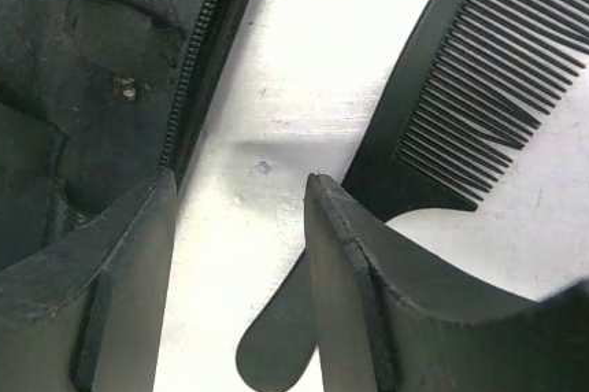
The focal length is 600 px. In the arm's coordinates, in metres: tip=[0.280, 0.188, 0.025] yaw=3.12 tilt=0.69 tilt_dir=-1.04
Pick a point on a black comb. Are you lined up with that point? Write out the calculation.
Black comb: at (518, 18)
Spot straight below the gripper: (266, 156)
Gap right in the picture ≈ 0.060 m
Gap up in the picture ≈ 0.042 m
Picture right, in the arm's axes = (cos(yaw), sin(yaw)) = (cos(3.12), sin(3.12)) = (-1.000, 0.022)
Picture up, in the arm's axes = (-sin(yaw), cos(yaw)) = (-0.022, -1.000)
Move = gap right × picture right + gap up × picture up = 0.060 × (-1.000, 0.022) + 0.042 × (-0.022, -1.000) = (-0.061, -0.041) m
Target = tip + move = (0.280, 0.188) + (-0.061, -0.041) = (0.219, 0.147) m
Distance to move = √((-0.061)² + (-0.041)²) = 0.073 m
Lined up (within 0.02 m)? 0.073 ≥ 0.02, so no
